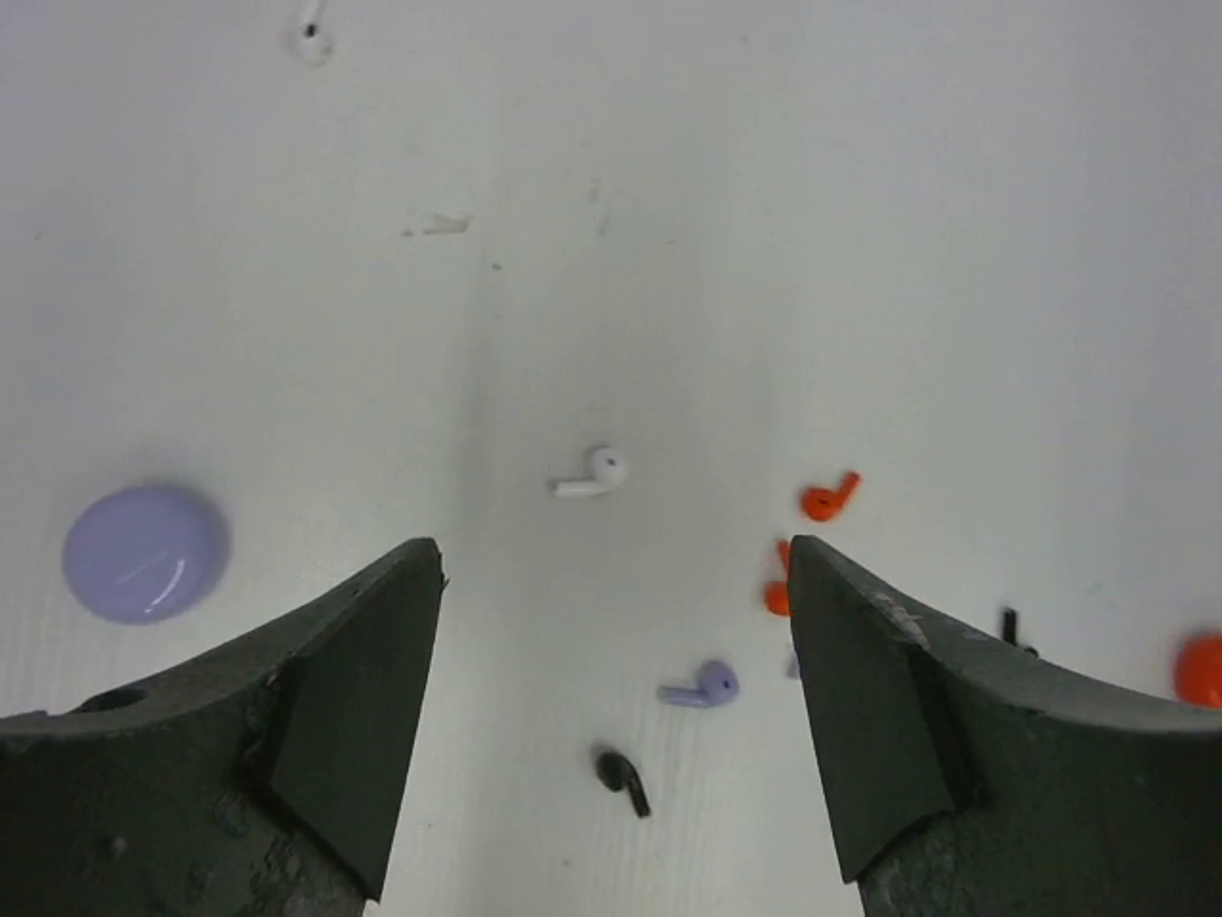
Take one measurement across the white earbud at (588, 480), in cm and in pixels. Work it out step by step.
Physical size ≈ 2.7 cm
Edges: (571, 495), (621, 454)
Size in pixels = sqrt((621 - 571)^2 + (495 - 454)^2) = 65 px
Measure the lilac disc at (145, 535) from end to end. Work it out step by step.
Physical size ≈ 4.9 cm
Edges: (145, 486), (145, 623)
Size in pixels = 623 - 486 = 137 px
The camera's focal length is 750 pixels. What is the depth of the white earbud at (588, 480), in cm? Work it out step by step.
Distance from the camera = focal length * physical size / size in pixels = 750 * 2.7 / 65 = 31.2 cm
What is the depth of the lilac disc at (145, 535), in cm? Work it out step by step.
Distance from the camera = focal length * physical size / size in pixels = 750 * 4.9 / 137 = 26.8 cm
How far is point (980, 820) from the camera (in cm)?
7.1
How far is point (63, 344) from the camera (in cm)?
27.8
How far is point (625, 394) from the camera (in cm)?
32.3
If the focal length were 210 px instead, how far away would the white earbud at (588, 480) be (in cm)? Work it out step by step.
Distance from the camera = focal length * physical size / size in pixels = 210 * 2.7 / 65 = 8.7 cm
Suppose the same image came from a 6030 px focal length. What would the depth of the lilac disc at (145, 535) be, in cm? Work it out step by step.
Distance from the camera = focal length * physical size / size in pixels = 6030 * 4.9 / 137 = 215.7 cm
